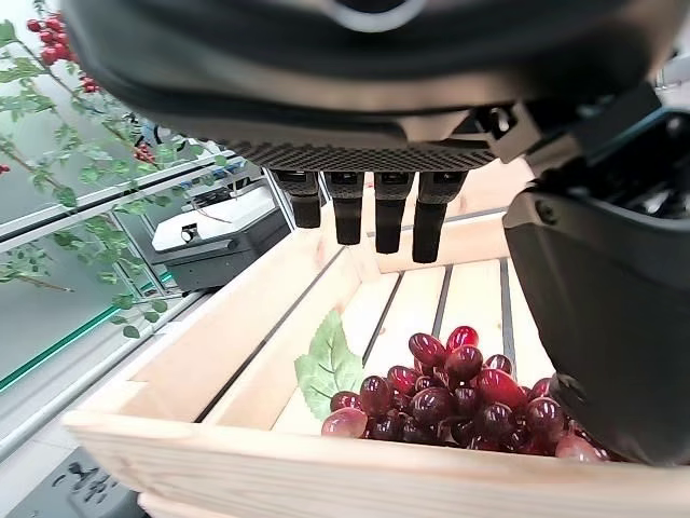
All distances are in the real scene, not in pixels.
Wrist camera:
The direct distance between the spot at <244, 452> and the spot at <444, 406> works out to 11.3 cm.
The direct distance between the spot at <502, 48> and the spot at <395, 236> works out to 11.9 cm.
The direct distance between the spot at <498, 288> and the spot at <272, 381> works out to 24.3 cm.
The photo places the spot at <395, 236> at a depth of 16.4 cm.
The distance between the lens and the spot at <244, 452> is 12.8 cm.
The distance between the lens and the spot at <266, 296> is 29.4 cm.
